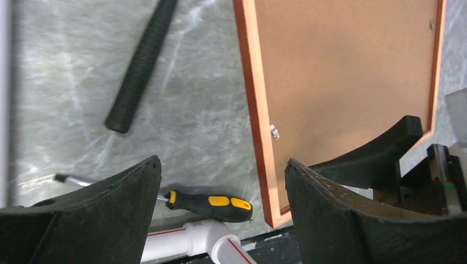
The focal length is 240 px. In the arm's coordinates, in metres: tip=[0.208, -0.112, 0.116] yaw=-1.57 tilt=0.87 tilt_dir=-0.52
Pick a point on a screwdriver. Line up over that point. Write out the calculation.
Screwdriver: at (222, 207)
Where the gripper would land: (173, 135)
Offset right in the picture ≈ 0.044 m
Offset up in the picture ≈ -0.078 m
Picture right, in the arm's axes = (cos(yaw), sin(yaw)) = (cos(-1.57), sin(-1.57)) = (0.001, -1.000)
Picture up, in the arm's axes = (-sin(yaw), cos(yaw)) = (1.000, 0.001)
Move = offset right × picture right + offset up × picture up = 0.044 × (0.001, -1.000) + (-0.078) × (1.000, 0.001) = (-0.078, -0.044) m
Goal = tip + move = (0.208, -0.112) + (-0.078, -0.044) = (0.130, -0.156) m
Length of the move = √((-0.078)² + (-0.044)²) = 0.090 m
Already lined up (within 0.02 m)? 0.090 ≥ 0.02, so no
